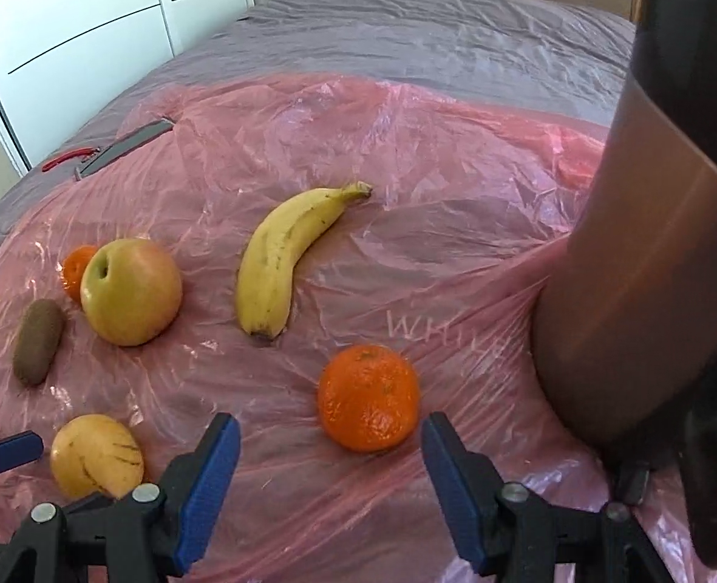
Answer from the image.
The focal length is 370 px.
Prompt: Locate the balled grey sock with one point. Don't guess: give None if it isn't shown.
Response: None

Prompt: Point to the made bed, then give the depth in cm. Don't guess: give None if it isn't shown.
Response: <402, 17>, 85.2 cm

